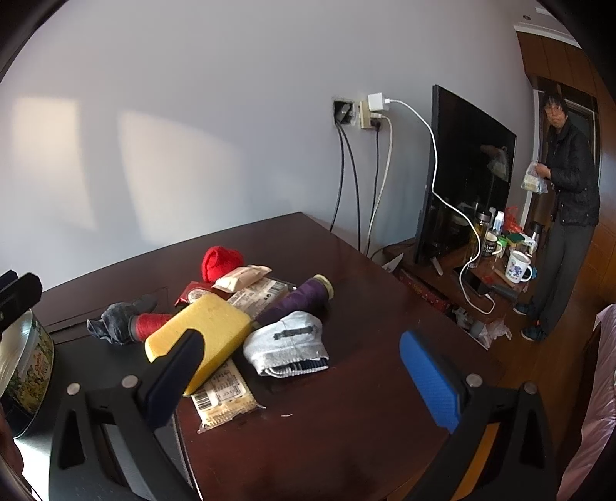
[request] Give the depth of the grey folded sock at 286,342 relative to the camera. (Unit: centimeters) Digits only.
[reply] 22.4
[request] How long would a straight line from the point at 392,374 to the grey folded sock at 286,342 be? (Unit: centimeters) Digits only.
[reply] 11.9
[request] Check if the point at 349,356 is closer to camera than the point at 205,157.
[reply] yep
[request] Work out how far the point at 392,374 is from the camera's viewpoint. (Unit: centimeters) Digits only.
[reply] 21.8
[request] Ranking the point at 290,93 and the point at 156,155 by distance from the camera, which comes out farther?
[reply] point at 290,93
